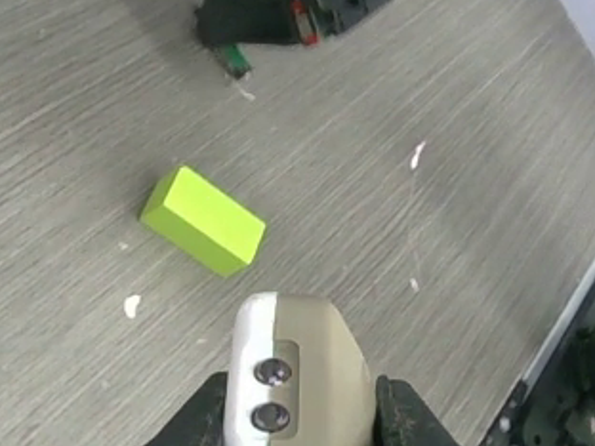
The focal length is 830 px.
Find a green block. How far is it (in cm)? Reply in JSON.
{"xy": [195, 216], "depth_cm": 36.9}
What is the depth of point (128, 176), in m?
0.382
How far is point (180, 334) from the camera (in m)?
0.377
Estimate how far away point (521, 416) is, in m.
0.509
